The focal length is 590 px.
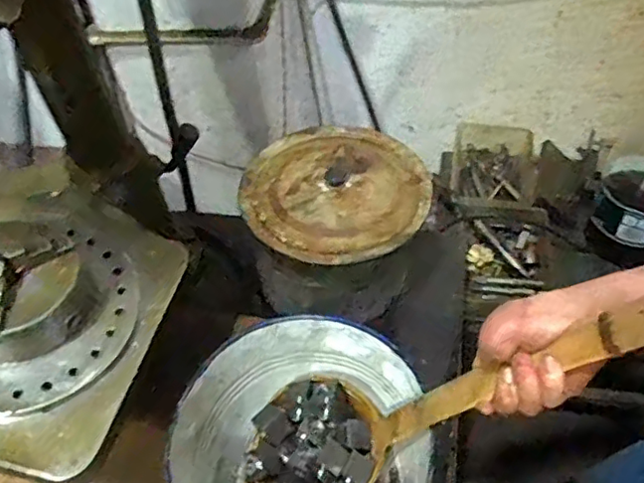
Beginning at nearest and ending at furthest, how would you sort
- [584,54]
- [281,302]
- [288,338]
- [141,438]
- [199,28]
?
[288,338] < [141,438] < [281,302] < [199,28] < [584,54]

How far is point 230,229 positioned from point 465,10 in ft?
2.467

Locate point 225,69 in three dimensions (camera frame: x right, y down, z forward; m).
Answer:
(-0.201, -0.359, 1.238)

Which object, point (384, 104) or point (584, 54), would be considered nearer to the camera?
point (584, 54)

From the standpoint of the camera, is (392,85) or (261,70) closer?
(261,70)

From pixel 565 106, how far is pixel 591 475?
124.5 centimetres

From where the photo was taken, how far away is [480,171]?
1.325 m

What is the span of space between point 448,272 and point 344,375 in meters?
0.549

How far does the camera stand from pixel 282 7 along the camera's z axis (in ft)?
4.288

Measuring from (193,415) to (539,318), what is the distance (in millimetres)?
368

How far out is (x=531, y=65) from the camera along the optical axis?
4.547 ft

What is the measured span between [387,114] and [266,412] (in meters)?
1.051

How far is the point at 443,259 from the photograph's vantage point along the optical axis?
115.9 centimetres

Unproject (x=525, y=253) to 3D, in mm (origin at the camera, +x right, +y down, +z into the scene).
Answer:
(411, 25, 1185)

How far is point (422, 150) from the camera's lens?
1.583 metres

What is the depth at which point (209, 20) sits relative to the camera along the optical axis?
1.142 metres

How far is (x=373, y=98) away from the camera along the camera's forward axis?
1.497m

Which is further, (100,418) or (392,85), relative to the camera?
(392,85)

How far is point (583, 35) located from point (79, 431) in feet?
4.213

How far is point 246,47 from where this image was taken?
1190 mm

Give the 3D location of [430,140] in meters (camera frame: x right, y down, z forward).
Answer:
(0.288, -0.267, 1.557)

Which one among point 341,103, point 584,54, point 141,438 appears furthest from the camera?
point 341,103

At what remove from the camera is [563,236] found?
3.996 ft
